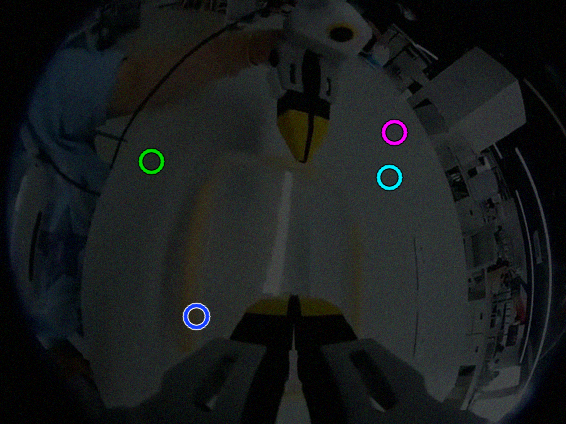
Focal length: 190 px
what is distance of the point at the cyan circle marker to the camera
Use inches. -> about 15.8 inches
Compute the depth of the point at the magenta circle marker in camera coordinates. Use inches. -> about 21.9 inches
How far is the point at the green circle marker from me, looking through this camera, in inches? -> about 7.0 inches
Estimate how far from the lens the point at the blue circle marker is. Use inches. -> about 5.9 inches
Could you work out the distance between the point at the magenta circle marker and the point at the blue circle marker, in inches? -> about 29.1 inches
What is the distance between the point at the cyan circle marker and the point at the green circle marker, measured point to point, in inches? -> about 18.4 inches
